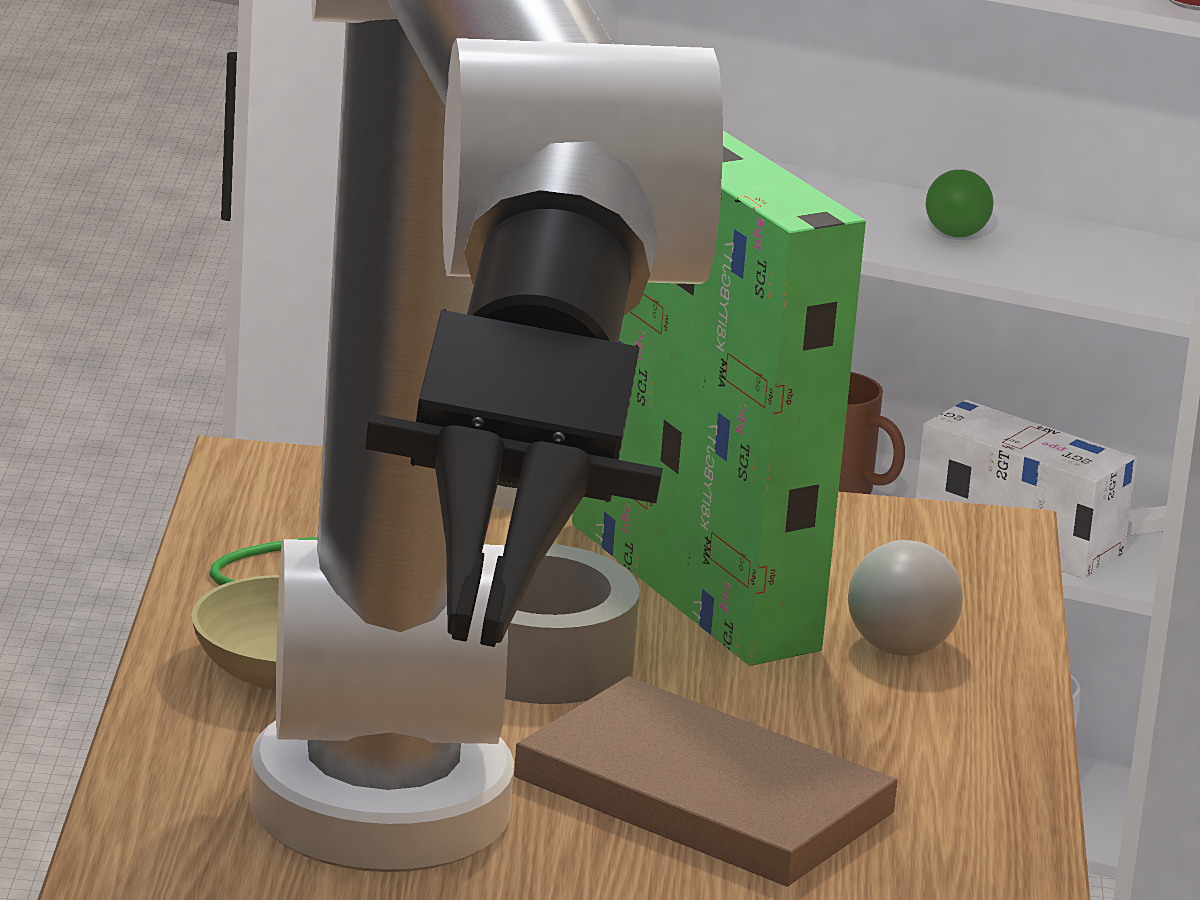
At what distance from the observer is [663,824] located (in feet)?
7.70

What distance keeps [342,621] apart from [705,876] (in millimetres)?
238

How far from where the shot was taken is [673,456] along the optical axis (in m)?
2.58

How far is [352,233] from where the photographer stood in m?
2.16

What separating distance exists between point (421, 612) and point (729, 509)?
320 millimetres

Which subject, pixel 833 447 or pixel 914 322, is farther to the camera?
pixel 914 322

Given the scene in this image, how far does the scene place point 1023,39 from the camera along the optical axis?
371.4 cm

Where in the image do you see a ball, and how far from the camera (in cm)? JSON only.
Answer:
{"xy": [905, 597], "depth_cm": 252.6}

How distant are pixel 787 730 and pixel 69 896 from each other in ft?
1.45

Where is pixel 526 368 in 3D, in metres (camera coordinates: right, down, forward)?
(-0.031, -0.034, 1.843)

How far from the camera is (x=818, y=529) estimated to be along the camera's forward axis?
8.281 feet

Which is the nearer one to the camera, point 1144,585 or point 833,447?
point 833,447

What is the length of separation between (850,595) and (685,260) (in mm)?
634

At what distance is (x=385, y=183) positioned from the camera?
2136 millimetres

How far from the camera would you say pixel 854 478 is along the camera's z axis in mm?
3795

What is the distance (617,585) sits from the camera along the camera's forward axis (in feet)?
8.25

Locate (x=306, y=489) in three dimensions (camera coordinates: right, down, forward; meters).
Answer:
(-0.181, 0.024, 2.715)

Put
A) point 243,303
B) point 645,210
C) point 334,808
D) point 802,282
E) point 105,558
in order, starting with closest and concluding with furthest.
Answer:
point 645,210
point 334,808
point 802,282
point 243,303
point 105,558
